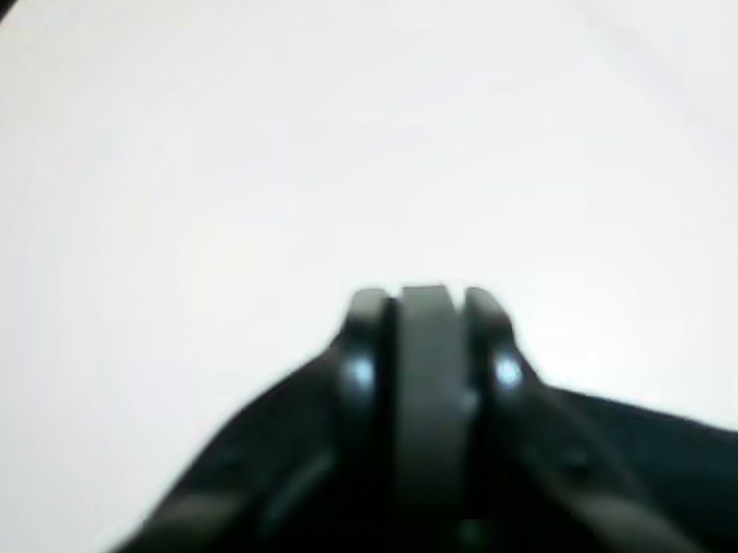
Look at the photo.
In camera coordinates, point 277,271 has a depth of 30.0 cm.
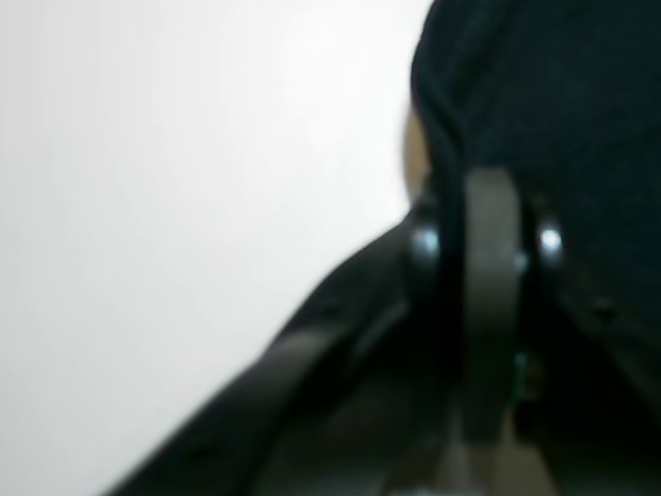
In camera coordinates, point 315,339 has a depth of 8.0 cm.
